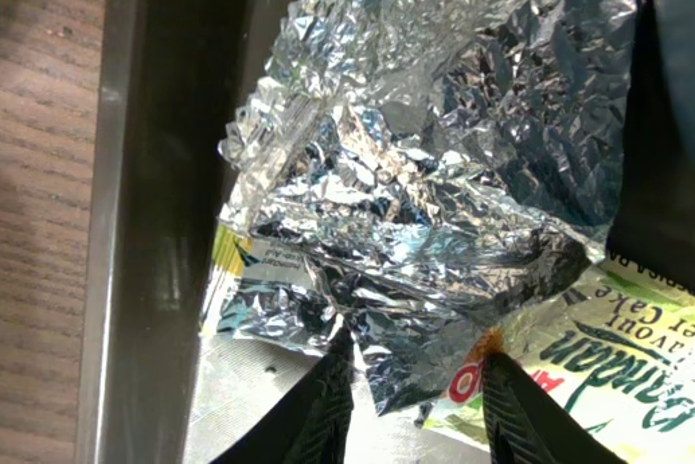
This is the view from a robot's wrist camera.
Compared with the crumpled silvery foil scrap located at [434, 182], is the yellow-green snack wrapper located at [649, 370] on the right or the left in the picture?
right
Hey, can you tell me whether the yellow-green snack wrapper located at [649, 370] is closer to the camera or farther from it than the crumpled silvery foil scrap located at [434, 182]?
farther
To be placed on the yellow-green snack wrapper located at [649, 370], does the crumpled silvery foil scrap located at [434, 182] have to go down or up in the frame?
down
